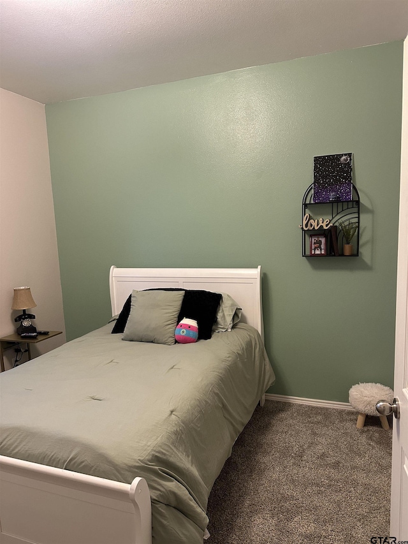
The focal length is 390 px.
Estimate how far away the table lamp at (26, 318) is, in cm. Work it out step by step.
Endpoints: (23, 286), (25, 337)
True size ≈ 42.4 cm
Apparent size = √((25 - 23)² + (337 - 286)²) = 51 px
Depth = focal length · true size / apparent size = 390 · 42.4 / 51 = 324.2 cm
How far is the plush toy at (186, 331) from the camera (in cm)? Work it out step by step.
Endpoints: (185, 318), (185, 343)
True size ≈ 17.8 cm
Apparent size = 343 - 318 = 25 px
Depth = focal length · true size / apparent size = 390 · 17.8 / 25 = 277.7 cm
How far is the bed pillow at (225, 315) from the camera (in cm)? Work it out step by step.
Endpoints: (228, 294), (219, 332)
True size ≈ 29.6 cm
Apparent size = √((228 - 219)² + (332 - 294)²) = 39 px
Depth = focal length · true size / apparent size = 390 · 29.6 / 39 = 296.0 cm
